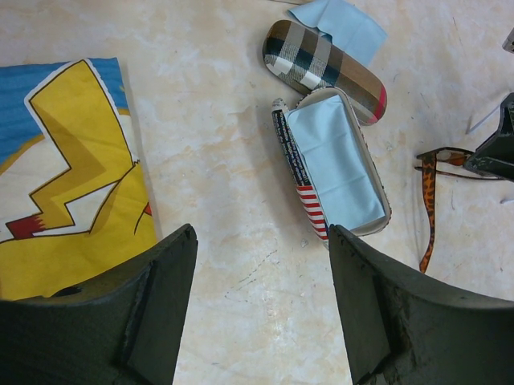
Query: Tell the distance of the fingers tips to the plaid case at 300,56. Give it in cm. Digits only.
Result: 23.2
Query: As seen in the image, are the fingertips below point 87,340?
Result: no
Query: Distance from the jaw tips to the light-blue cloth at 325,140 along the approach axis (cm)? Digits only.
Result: 17.5
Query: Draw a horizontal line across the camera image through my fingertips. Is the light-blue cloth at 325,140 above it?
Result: yes
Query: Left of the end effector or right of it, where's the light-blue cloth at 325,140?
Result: right
